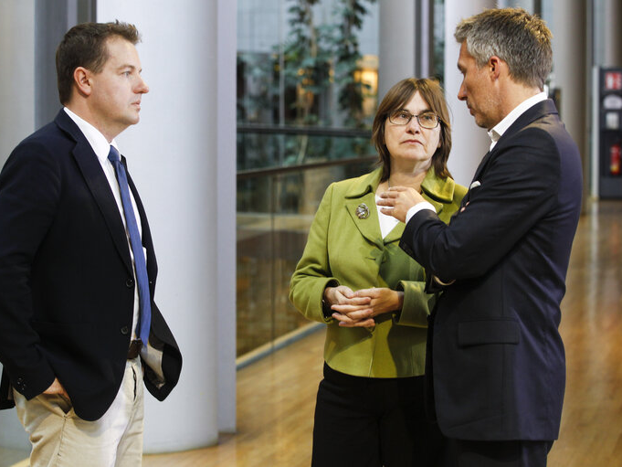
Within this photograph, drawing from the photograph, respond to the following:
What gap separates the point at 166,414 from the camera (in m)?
4.31

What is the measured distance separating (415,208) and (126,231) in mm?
729

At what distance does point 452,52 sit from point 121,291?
17.7ft

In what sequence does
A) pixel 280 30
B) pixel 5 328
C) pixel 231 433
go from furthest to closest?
pixel 280 30 → pixel 231 433 → pixel 5 328

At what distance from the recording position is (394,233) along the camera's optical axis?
8.47 feet

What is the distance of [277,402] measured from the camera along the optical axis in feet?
17.5

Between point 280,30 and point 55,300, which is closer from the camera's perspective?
point 55,300

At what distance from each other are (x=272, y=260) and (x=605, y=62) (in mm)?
15040

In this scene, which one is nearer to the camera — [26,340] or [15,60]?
[26,340]

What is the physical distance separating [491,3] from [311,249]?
4.83m

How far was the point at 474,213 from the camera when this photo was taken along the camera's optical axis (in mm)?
2035

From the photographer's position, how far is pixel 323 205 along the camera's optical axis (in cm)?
272

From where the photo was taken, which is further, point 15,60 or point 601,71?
point 601,71

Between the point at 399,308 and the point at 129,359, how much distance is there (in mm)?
751

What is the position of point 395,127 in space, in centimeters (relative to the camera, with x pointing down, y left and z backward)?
(-31, -25, -257)

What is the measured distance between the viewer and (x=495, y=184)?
203cm

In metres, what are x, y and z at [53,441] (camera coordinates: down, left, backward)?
(0.51, 0.63, -2.16)

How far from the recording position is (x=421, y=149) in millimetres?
2560

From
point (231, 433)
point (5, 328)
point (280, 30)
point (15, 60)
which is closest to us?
point (5, 328)

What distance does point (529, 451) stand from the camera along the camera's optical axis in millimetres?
2119

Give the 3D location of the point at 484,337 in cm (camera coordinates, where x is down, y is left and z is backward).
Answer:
(24, -41, -208)

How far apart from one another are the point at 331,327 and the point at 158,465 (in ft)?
6.14

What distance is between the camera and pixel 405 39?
7.82 metres
